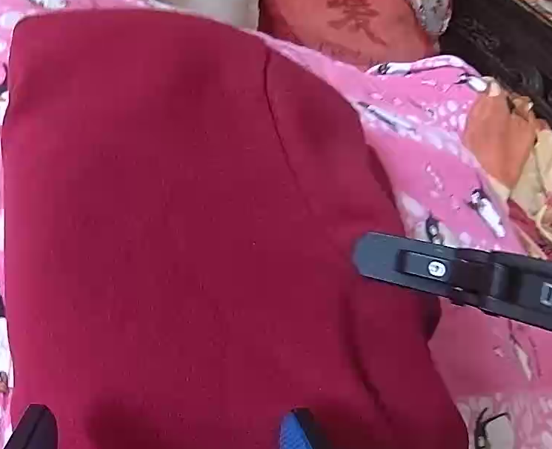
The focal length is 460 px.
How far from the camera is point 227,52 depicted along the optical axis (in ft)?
0.724

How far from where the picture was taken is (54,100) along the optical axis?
7.20 inches

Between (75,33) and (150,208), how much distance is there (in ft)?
0.368

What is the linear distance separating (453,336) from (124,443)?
224 millimetres

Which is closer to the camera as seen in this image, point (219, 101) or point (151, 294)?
point (151, 294)

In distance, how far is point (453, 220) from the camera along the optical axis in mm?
353

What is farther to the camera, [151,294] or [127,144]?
[127,144]

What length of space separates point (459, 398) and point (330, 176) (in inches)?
6.41

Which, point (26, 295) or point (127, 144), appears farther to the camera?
point (127, 144)

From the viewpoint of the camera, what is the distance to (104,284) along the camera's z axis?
0.149 metres

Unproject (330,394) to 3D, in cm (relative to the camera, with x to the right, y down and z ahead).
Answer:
(2.1, 5.8, 15.1)

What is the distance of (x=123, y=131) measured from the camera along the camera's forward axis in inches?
7.05

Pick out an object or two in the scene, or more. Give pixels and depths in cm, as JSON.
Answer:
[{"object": "dark red fleece garment", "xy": [204, 276], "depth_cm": 16.2}]

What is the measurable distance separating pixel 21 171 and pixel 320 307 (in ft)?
0.435

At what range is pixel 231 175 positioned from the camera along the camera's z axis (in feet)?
0.613

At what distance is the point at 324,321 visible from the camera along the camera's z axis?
0.544 feet

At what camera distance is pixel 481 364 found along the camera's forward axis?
10.95 inches

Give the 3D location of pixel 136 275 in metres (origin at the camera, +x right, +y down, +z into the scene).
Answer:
(-0.049, 0.017, 0.154)
